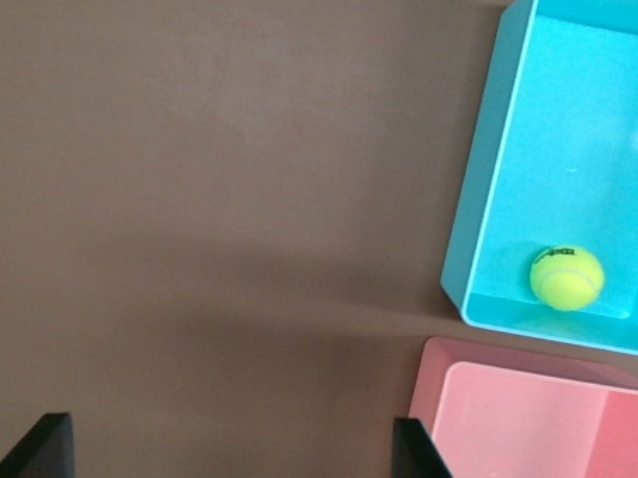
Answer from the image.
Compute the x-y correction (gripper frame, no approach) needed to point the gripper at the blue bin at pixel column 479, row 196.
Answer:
right by 20.9 cm; up by 5.3 cm
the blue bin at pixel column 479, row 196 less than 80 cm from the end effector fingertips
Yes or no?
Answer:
yes
